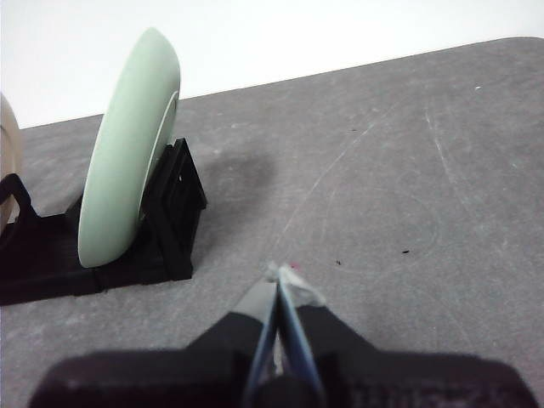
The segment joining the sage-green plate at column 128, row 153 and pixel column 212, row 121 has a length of 39.9 centimeters.
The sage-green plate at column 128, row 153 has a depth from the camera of 23.5 centimeters.
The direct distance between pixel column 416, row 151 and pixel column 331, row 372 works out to 39.6 centimeters.
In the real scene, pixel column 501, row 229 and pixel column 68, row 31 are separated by 75.7 centimeters, point to point.
